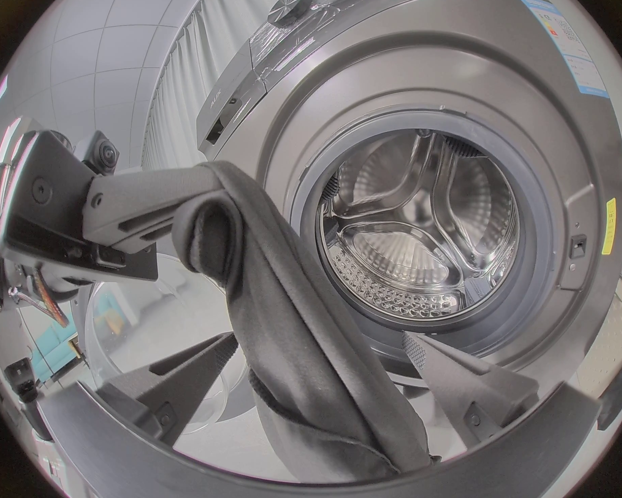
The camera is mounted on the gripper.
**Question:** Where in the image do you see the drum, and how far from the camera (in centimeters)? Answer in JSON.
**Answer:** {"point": [419, 242], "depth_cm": 42.8}

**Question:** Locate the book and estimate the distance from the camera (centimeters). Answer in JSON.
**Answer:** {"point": null, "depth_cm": null}

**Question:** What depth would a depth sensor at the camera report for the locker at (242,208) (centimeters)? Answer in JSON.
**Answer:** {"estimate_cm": null}

